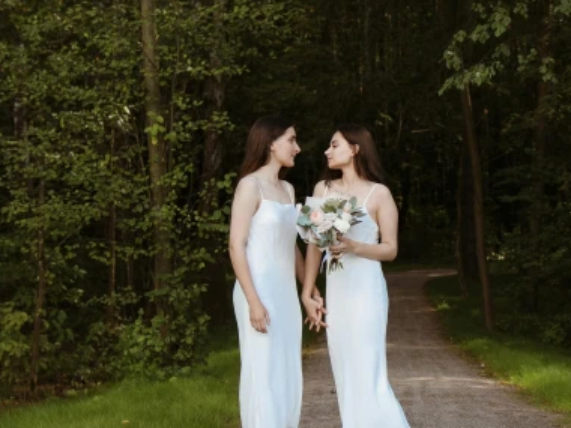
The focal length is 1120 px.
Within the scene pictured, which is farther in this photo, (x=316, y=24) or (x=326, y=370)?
(x=316, y=24)

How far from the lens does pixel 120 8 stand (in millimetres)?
13647

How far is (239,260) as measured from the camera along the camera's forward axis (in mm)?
6452

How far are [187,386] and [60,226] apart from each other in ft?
12.6

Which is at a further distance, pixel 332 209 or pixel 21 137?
pixel 21 137

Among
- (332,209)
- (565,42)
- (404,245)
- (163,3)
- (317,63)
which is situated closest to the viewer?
(332,209)

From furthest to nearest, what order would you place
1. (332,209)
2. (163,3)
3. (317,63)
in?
1. (317,63)
2. (163,3)
3. (332,209)

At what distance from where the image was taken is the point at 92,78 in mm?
14388

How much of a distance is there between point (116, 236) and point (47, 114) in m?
3.12

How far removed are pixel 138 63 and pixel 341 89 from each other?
30.6 feet

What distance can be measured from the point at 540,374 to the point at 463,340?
6.62 m

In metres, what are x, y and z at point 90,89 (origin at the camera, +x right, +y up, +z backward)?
(-2.30, 1.49, -13.58)

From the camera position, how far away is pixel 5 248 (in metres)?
16.4

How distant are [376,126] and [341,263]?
842 inches

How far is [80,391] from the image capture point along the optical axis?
14974mm

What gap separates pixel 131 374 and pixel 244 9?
4.47 meters

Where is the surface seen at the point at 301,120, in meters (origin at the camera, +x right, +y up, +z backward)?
(0.32, 1.89, -22.77)

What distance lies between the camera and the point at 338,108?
2289 cm

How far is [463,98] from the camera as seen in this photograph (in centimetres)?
2131

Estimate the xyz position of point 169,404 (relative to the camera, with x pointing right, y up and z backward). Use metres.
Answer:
(-1.01, -1.68, -10.13)

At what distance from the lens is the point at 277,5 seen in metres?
13.7

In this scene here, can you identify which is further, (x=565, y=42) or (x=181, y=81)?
(x=565, y=42)

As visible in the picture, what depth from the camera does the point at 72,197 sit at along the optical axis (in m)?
14.1
